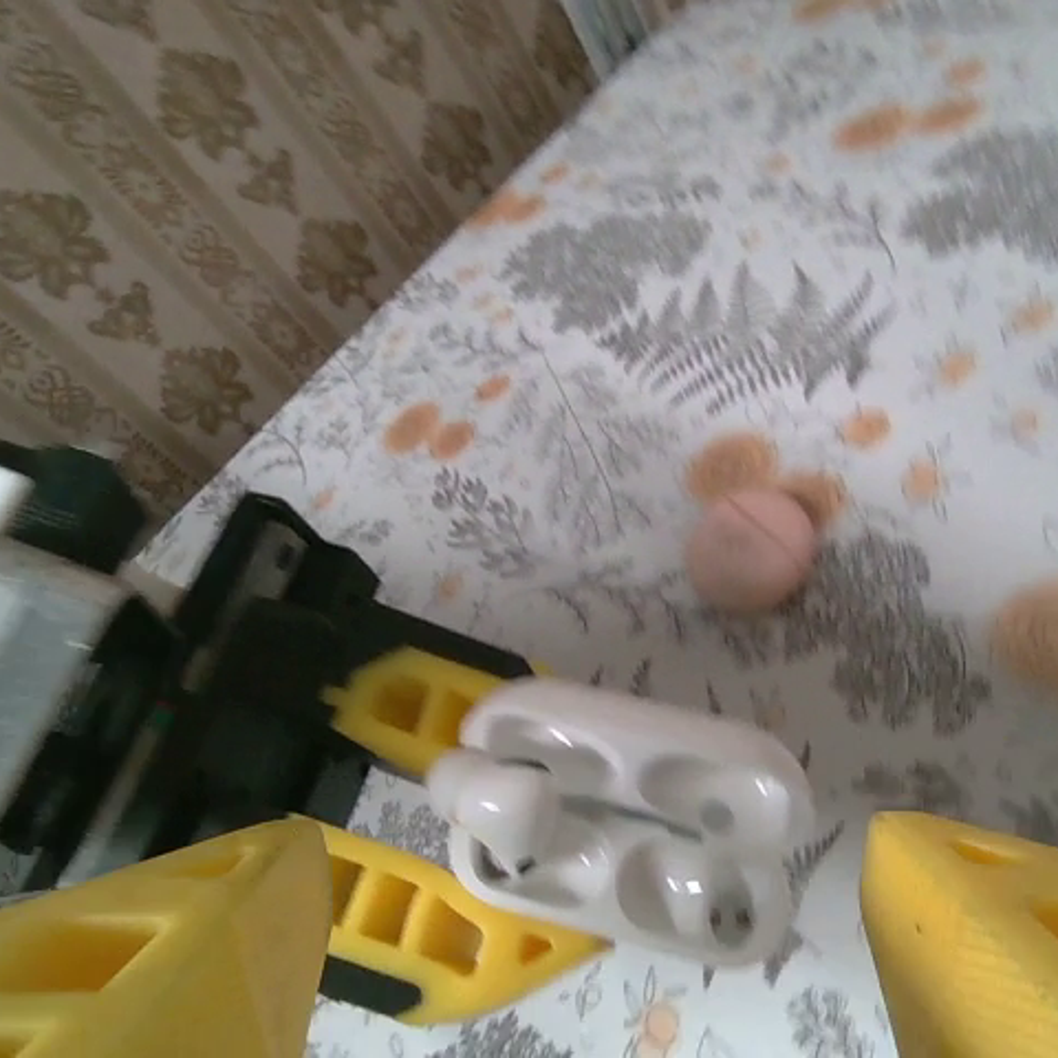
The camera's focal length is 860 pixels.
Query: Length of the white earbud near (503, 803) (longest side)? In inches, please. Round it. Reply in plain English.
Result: Roughly 1 in.
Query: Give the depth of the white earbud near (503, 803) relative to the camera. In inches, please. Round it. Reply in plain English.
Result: That's 5 in.
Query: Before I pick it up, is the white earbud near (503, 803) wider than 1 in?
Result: no
